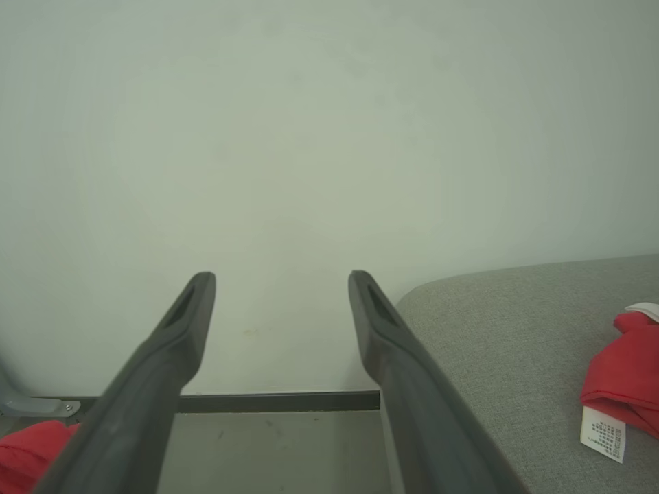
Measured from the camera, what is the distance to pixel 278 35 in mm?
436

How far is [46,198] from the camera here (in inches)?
21.05

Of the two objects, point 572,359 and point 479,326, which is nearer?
point 572,359

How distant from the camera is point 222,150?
0.495 m

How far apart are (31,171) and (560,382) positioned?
0.767 meters

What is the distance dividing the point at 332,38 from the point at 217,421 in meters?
0.743

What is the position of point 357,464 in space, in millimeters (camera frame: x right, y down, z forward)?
(52, 398, 588)

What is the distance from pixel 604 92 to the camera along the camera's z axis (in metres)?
0.448

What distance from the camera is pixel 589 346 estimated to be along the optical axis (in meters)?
0.306

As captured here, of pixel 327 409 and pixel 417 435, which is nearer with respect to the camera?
pixel 417 435

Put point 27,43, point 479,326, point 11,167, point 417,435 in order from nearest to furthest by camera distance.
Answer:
point 417,435, point 479,326, point 27,43, point 11,167

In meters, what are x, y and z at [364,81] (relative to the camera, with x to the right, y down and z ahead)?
(0.044, -0.214, 0.454)

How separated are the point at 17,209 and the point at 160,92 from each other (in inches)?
14.32

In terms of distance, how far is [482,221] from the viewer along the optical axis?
522mm

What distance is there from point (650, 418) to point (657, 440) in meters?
0.021

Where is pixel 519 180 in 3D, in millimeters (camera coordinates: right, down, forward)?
(262, -92, 496)

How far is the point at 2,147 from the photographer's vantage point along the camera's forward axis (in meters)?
0.502

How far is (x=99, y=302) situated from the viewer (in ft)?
2.023

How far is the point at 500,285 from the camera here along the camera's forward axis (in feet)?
1.432

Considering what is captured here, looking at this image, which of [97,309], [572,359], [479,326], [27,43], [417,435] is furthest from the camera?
[97,309]

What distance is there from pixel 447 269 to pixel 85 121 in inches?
23.96

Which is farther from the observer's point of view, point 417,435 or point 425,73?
point 425,73

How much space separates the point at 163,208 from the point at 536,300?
1.763 ft
